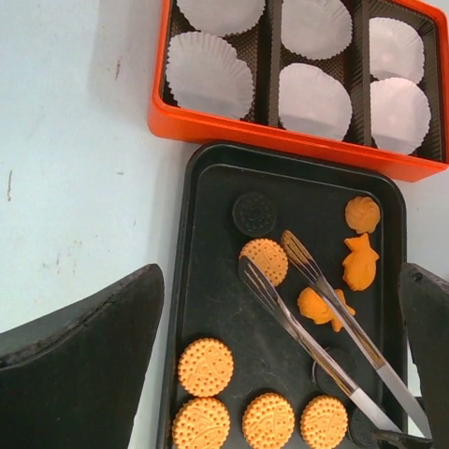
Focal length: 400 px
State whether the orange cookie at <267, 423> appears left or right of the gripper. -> left
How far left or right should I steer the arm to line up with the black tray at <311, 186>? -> right by 30 mm
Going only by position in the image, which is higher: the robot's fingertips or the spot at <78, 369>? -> the robot's fingertips
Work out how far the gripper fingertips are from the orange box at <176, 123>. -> 238 mm
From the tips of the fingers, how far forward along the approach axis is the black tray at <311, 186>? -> 222 mm
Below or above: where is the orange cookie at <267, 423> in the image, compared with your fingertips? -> below
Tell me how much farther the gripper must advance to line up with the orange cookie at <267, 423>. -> 10 mm
